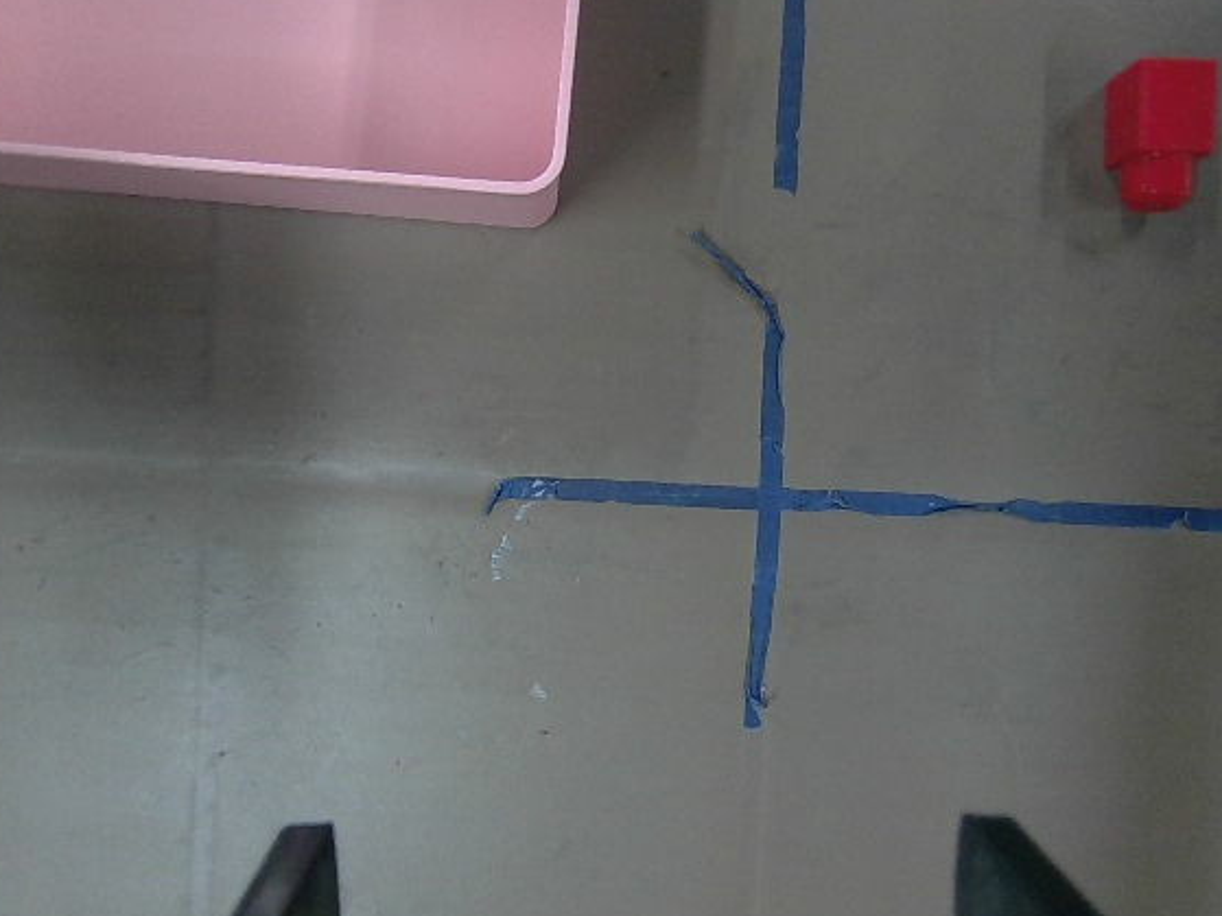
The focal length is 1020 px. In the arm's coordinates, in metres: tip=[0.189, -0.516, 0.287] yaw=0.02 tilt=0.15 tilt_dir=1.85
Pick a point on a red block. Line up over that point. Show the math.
Red block: at (1161, 103)
Spot straight below the gripper: (622, 627)
Offset right in the image ≈ 0.219 m
Offset up in the image ≈ 0.210 m
Image right, in the arm's axes = (cos(yaw), sin(yaw)) = (cos(0.02), sin(0.02)) = (1.000, 0.020)
Image up, in the arm's axes = (-sin(yaw), cos(yaw)) = (-0.020, 1.000)
Move = offset right × image right + offset up × image up = 0.219 × (1.000, 0.020) + 0.210 × (-0.020, 1.000) = (0.215, 0.214) m
Goal = tip + move = (0.189, -0.516) + (0.215, 0.214) = (0.404, -0.302) m
Length of the move = √(0.215² + 0.214²) = 0.303 m
Lined up to begin with (within 0.02 m)? 0.303 ≥ 0.02, so no
